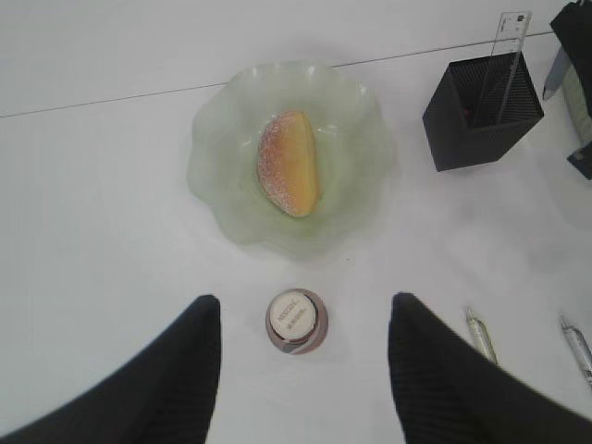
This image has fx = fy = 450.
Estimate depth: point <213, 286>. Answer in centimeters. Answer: 49.3 cm
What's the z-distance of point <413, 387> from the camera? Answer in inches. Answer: 3.9 in
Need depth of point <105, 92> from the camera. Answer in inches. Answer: 22.4 in
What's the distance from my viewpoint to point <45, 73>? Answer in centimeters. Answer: 58.1 cm
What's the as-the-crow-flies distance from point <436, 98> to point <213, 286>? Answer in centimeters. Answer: 31.2 cm
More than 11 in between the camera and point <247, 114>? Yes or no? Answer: yes
